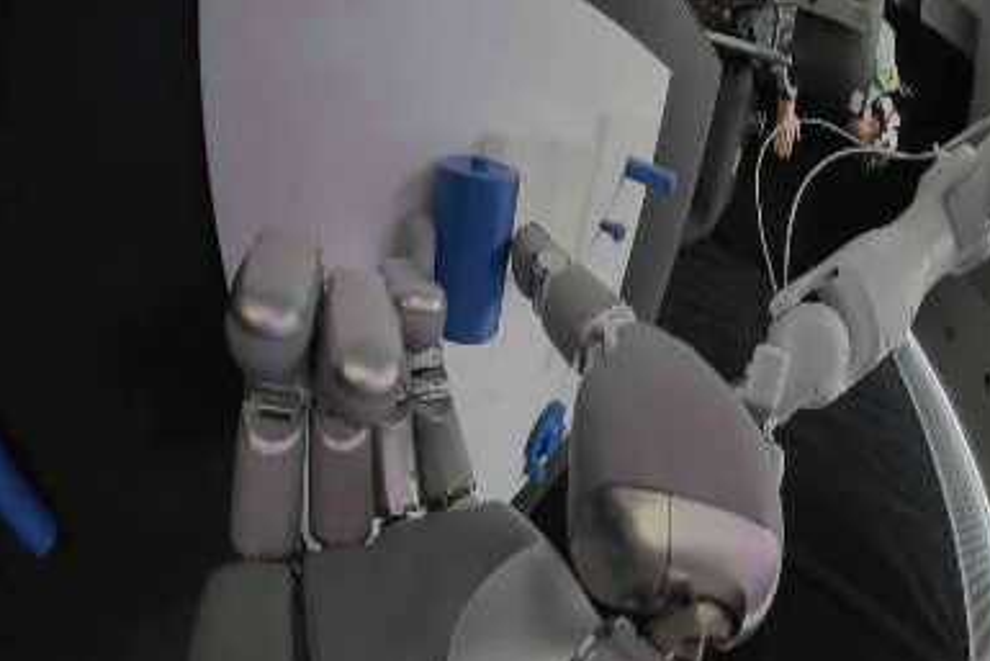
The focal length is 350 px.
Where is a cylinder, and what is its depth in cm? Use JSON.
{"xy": [474, 196], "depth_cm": 12.7}
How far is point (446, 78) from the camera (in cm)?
12.3
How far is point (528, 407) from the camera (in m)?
0.306
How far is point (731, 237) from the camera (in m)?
2.348
